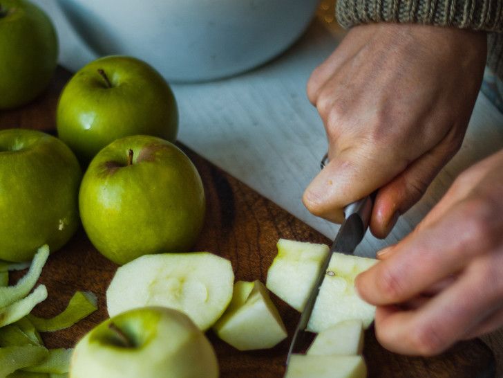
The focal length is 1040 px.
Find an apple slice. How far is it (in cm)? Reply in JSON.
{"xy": [174, 285], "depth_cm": 59.0}
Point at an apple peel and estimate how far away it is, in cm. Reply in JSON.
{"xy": [68, 313], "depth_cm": 60.3}
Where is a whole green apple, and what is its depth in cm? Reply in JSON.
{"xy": [141, 199], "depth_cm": 59.7}
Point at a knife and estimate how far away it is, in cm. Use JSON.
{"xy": [340, 246], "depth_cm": 58.4}
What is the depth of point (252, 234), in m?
0.644
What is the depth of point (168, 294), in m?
0.586
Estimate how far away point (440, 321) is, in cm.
49.0
